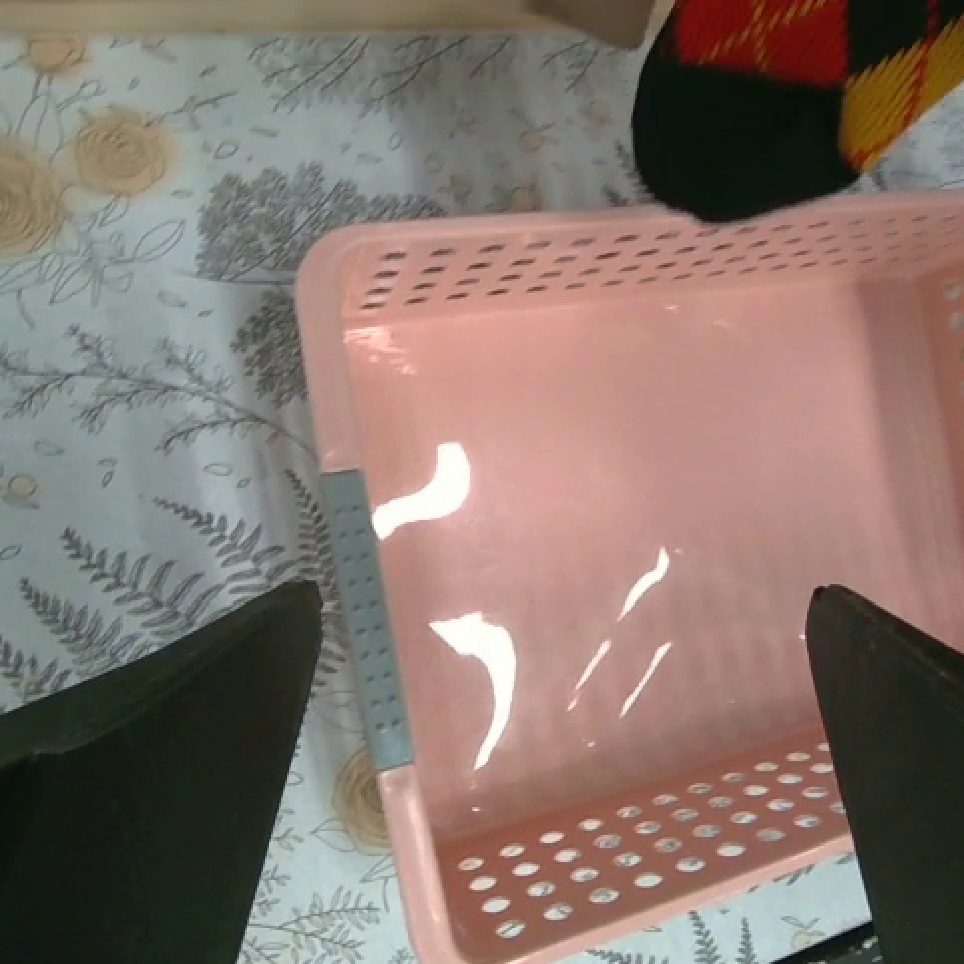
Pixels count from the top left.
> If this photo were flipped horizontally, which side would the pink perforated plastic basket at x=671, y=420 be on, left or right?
Left
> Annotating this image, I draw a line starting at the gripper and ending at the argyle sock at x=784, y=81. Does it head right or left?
Right
